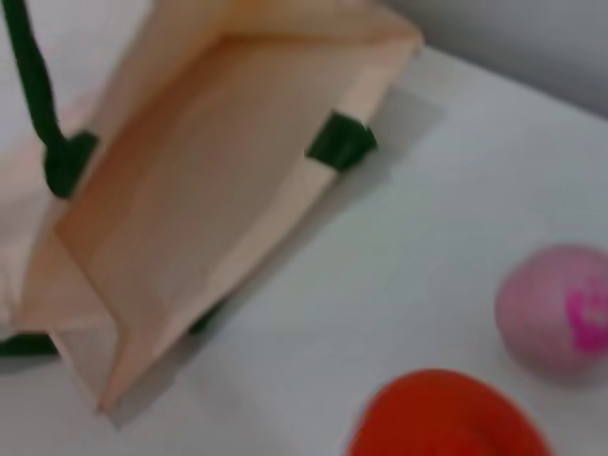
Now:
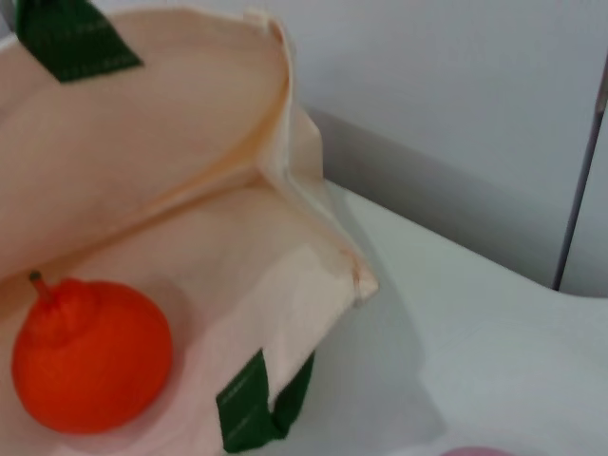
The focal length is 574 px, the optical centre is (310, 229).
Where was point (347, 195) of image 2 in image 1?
[442, 63]
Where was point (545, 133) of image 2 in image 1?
out of view
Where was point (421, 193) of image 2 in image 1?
[512, 59]
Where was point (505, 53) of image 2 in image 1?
out of view
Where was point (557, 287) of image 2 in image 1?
out of view
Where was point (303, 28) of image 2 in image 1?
out of view
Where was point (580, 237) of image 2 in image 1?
out of view
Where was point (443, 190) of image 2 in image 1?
[535, 54]
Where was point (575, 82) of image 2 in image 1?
out of view
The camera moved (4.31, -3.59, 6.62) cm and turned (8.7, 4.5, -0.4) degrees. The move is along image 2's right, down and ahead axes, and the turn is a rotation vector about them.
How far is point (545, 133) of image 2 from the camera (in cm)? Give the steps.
Same point in image 1: out of view, so can't triangulate
Depth by eye ≈ 32.4 cm
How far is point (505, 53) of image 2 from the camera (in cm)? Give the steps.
Same point in image 1: out of view, so can't triangulate
Depth by eye ≈ 31.3 cm
